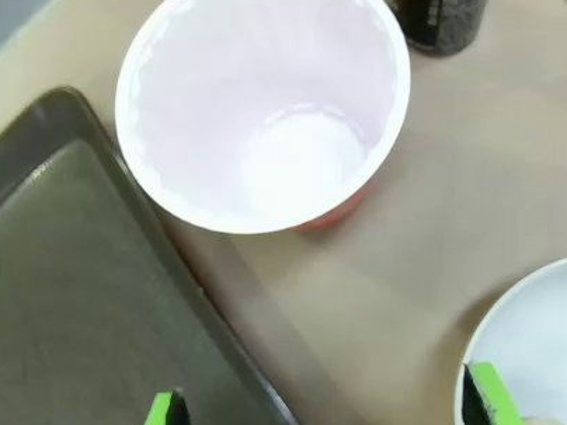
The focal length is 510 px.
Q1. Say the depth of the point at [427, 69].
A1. 253 mm

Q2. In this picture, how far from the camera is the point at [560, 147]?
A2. 232 mm

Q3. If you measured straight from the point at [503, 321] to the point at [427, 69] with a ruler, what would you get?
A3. 134 mm

